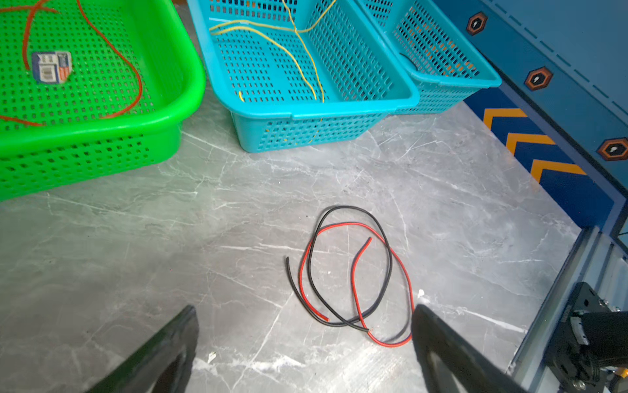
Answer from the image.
Hand cam up/down from the gripper's centerline for the teal basket at (x=260, y=87) - up
lateral correction for the teal basket at (x=260, y=87) - left
finger alignment to the small label at (x=51, y=63) - left: 0.306 m, up: 0.099 m
forward gripper travel left to the small label at (x=51, y=63) - 0.237 m
